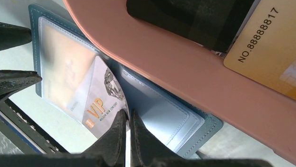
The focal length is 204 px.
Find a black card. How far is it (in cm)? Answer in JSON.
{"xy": [193, 2], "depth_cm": 8.7}
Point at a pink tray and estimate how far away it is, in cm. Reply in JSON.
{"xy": [193, 68], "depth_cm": 9.1}
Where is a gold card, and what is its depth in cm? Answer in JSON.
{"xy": [288, 49], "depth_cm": 8.0}
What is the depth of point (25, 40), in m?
0.173
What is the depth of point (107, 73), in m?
0.140
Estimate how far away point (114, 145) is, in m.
0.084
